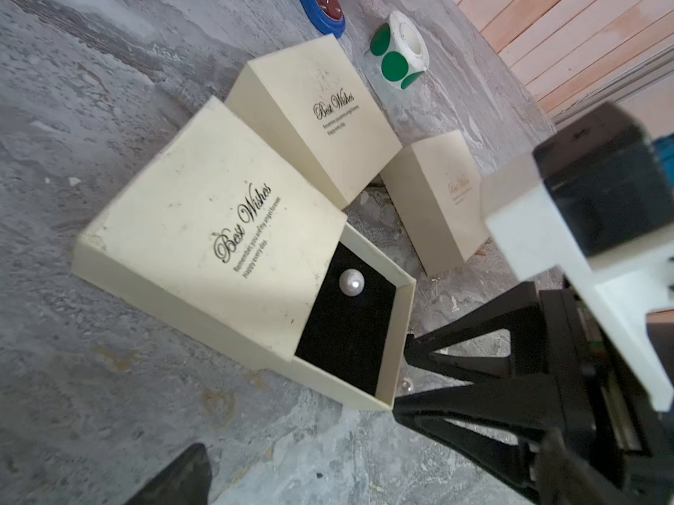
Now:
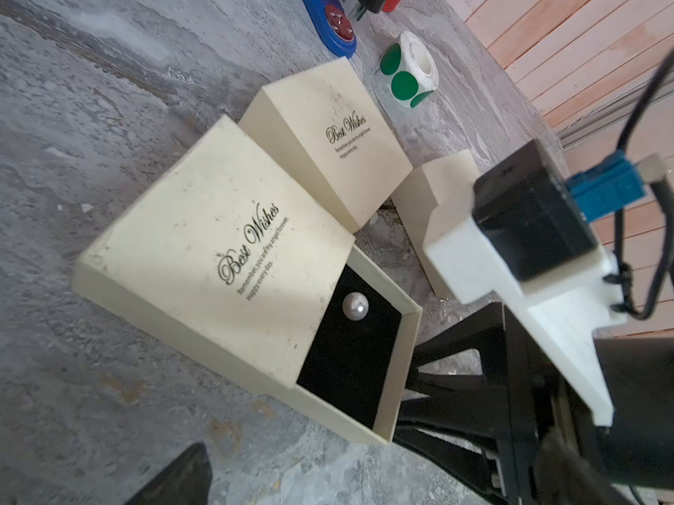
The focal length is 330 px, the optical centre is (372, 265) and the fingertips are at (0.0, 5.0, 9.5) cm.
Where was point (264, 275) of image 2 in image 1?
[259, 253]
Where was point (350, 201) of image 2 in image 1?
[339, 178]
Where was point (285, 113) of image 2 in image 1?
[271, 90]
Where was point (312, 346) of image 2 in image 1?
[309, 321]
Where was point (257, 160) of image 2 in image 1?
[248, 141]
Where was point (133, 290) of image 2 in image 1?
[132, 268]
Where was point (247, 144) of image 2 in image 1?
[238, 126]
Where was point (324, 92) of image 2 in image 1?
[311, 69]
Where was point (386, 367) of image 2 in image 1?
[384, 339]
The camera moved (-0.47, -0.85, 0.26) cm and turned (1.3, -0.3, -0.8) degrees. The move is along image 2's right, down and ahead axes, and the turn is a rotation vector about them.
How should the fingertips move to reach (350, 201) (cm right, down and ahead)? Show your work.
Same point in image 1: (339, 178)
Lens distortion: small
Corrected for the turn = (339, 178) rotated by (-1.3, 0.3, 0.8) degrees = (342, 186)
Parallax in y = 186 - 201 = -15 px
Pixels from centre = 186 - 265 = -79 px
Depth = (focal length * move down - pixels from centre * move ahead) / parallax = (330 * (-0.85) - (-79) * 0.26) / (-15) = (-280.5 - (-20.54)) / (-15) = -259.96 / (-15) = 17.3 cm
Right of the camera ≈ -1.2 cm
Down from the camera ≈ -3.1 cm
Offset = (right, down, depth) - fingertips = (-1.2, -3.1, 17.3) - (0.0, 5.0, 9.5) = (-1.2, -8.1, 7.8) cm
Between the fingers? no
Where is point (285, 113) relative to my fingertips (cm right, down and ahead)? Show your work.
Same point in image 1: (271, 90)
Lens distortion: small
Corrected for the turn = (271, 90) rotated by (-1.3, 0.3, 0.8) degrees = (276, 98)
Parallax in y = 98 - 113 = -15 px
Pixels from centre = 98 - 265 = -167 px
Depth = (focal length * move down - pixels from centre * move ahead) / parallax = (330 * (-0.85) - (-167) * 0.26) / (-15) = (-280.5 - (-43.42)) / (-15) = -237.08 / (-15) = 15.8 cm
Right of the camera ≈ -4.2 cm
Down from the camera ≈ -6.8 cm
Offset = (right, down, depth) - fingertips = (-4.2, -6.8, 15.8) - (0.0, 5.0, 9.5) = (-4.2, -11.8, 6.3) cm
Between the fingers? no
